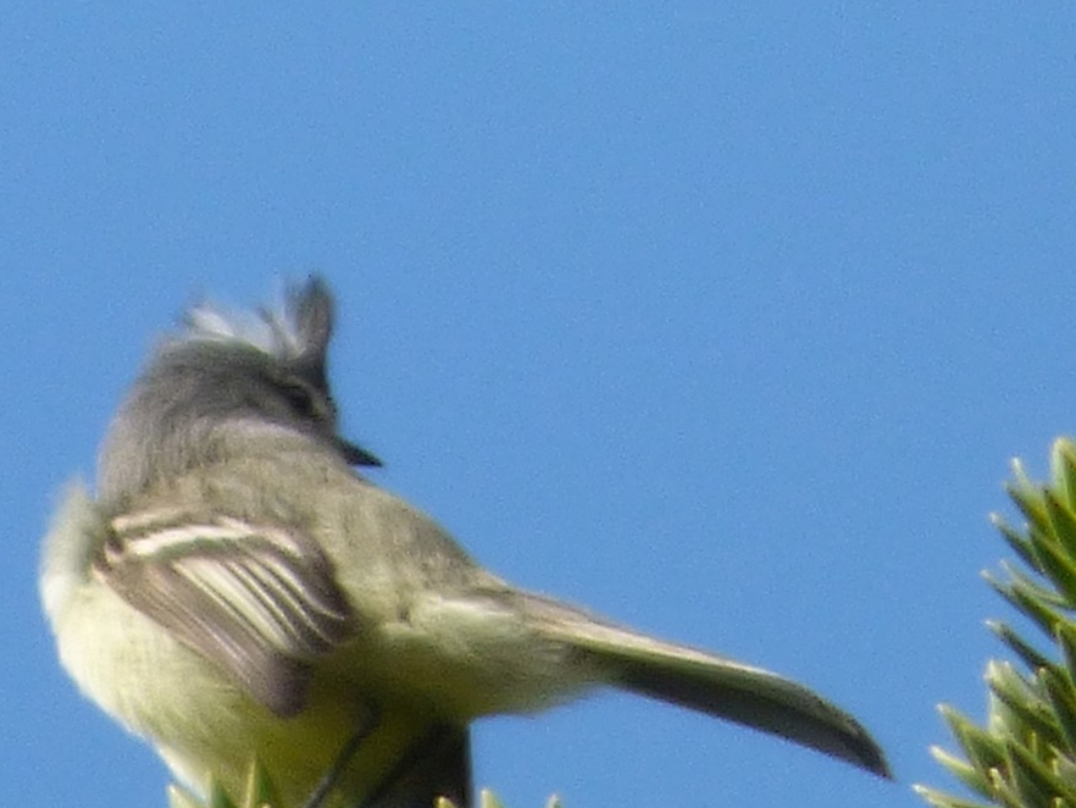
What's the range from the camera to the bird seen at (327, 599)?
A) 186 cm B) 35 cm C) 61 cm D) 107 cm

B)

